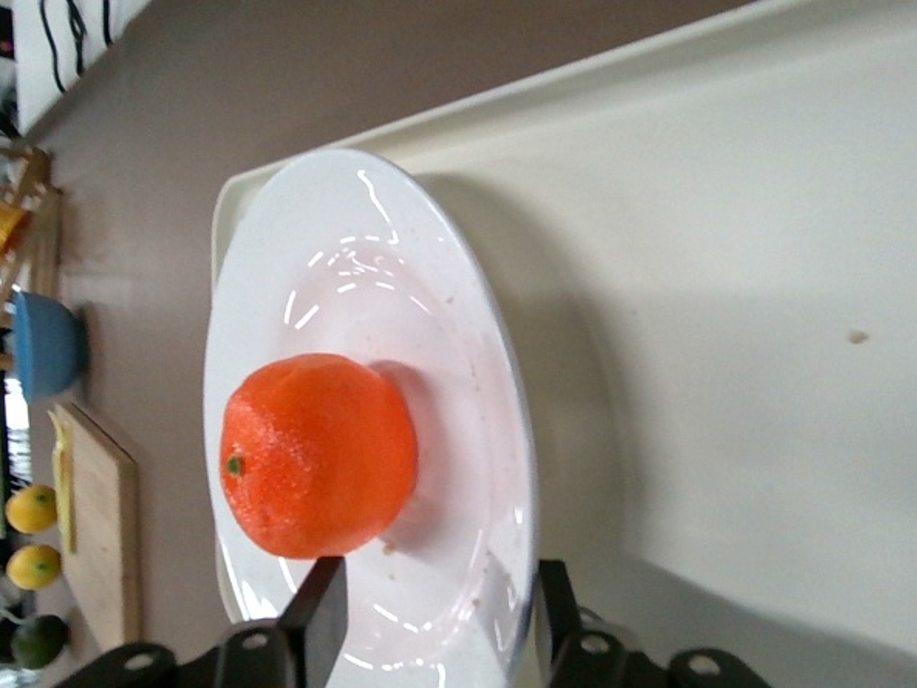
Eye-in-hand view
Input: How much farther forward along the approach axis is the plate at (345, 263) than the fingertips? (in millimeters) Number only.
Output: 71
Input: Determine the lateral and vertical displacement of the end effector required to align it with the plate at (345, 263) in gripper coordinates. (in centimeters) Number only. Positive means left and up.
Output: [3.9, 9.3]
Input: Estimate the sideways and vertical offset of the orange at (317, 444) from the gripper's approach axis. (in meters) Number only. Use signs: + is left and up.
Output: [0.038, 0.037]
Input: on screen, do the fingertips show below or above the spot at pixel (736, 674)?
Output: above
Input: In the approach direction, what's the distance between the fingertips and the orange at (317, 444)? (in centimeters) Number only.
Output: 1.9
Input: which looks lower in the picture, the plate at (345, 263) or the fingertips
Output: the fingertips
